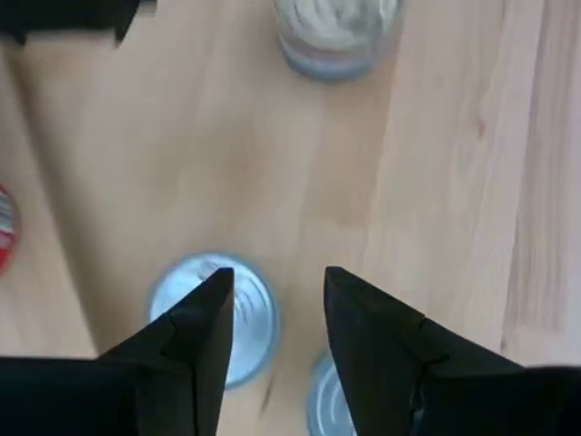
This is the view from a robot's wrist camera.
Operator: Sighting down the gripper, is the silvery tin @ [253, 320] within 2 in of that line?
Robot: No
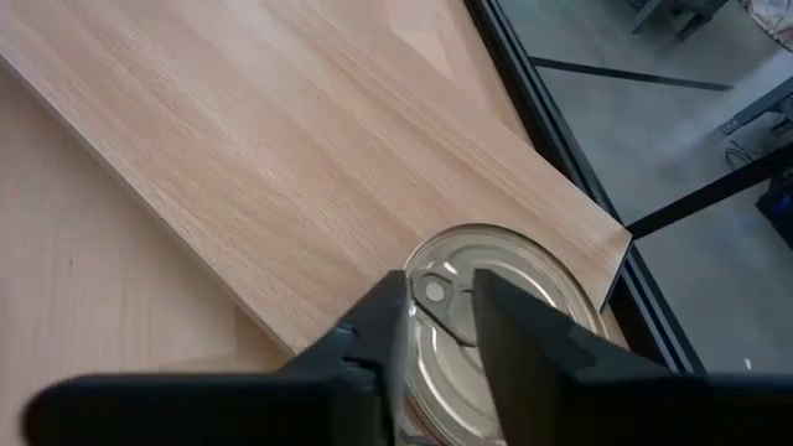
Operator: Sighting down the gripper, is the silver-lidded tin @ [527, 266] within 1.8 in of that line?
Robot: No
